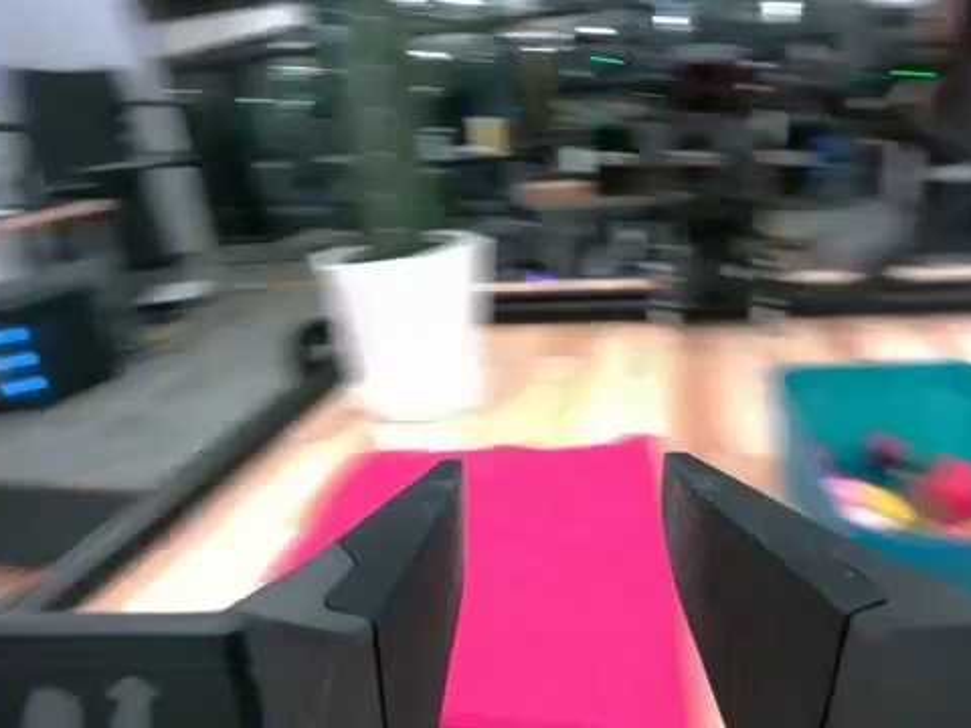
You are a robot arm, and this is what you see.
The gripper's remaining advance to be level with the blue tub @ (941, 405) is 11.3 in.
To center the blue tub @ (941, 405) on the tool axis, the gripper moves 10.7 in to the right and 4.2 in down.
